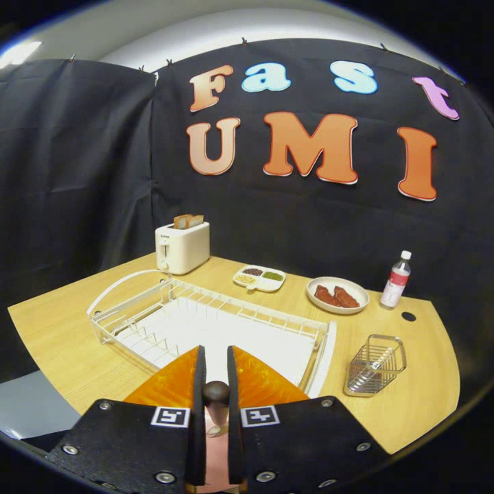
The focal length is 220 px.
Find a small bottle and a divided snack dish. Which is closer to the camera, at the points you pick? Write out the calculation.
Small bottle: at (396, 280), depth ~ 48.1 cm
Divided snack dish: at (259, 278), depth ~ 71.9 cm
Depths: 48.1 < 71.9
Answer: small bottle
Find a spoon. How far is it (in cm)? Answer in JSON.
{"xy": [216, 396], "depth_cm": 8.8}
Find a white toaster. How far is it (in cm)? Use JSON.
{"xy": [182, 247], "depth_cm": 70.5}
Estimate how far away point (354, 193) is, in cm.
64.8
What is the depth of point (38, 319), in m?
0.432
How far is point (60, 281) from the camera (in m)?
0.927
